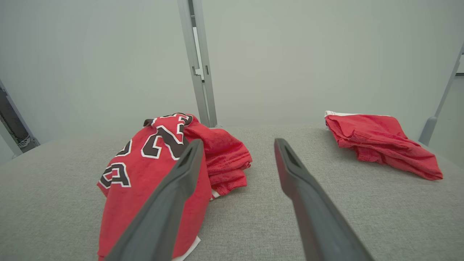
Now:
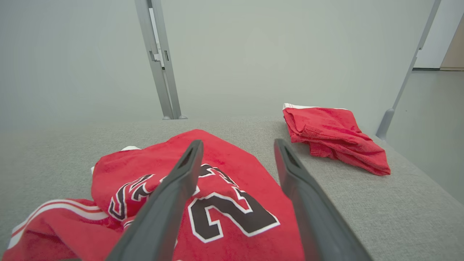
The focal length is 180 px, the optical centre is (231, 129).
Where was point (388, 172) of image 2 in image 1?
[440, 177]
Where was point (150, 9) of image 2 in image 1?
[194, 28]
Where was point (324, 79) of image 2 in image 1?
[361, 88]
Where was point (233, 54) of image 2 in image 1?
[268, 66]
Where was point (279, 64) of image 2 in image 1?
[313, 74]
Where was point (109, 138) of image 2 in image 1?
hidden
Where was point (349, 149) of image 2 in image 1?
[399, 153]
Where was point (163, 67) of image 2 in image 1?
[203, 80]
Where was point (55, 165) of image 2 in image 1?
hidden
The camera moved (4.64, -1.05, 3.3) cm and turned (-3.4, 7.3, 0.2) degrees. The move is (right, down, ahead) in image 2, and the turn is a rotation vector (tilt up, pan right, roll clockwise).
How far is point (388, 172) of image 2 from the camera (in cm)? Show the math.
Match in image 1: (440, 177)
Lens distortion: too large to triangulate
Depth ≈ 26.4 cm
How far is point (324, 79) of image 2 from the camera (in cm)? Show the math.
Match in image 1: (361, 88)
Lens distortion: small
Without the rotation = (361, 88) rotated by (3.4, -7.3, -0.2) degrees = (330, 80)
Disparity in x = 330 − 324 = 6 px, too small to triangulate
Depth ≈ 71.3 cm
